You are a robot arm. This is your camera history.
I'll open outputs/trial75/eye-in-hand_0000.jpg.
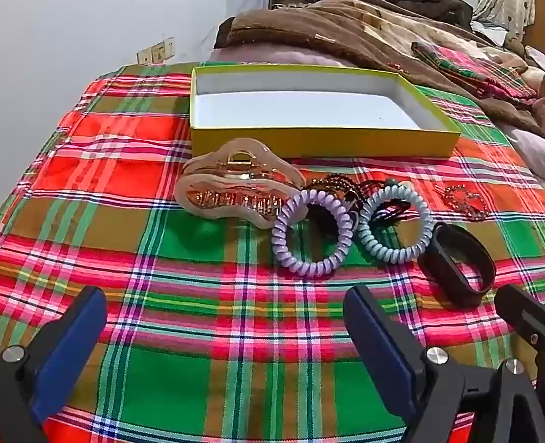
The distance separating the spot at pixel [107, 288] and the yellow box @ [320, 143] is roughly twenty centimetres.
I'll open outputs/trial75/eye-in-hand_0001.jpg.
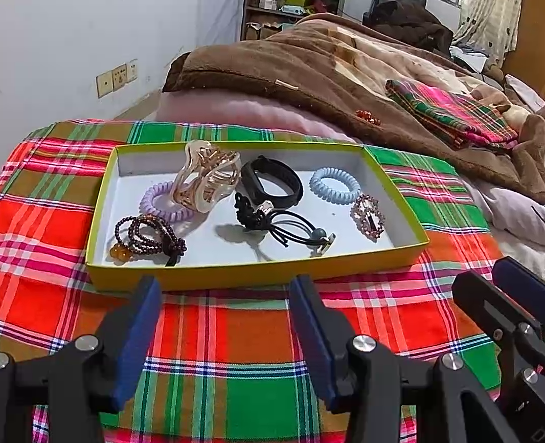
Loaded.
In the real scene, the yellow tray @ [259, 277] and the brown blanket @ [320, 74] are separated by fifty-one centimetres, point to point.
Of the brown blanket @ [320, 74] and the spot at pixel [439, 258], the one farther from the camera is the brown blanket @ [320, 74].
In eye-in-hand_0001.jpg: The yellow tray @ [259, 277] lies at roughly twenty-three centimetres from the camera.
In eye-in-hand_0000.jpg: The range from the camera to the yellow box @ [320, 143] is twenty-seven centimetres.
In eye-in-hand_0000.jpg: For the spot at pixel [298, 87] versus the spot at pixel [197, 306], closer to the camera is the spot at pixel [197, 306].
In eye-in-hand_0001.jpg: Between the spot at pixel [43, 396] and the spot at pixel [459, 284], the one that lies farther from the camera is the spot at pixel [459, 284].
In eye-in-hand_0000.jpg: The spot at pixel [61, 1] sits sixty centimetres from the camera.
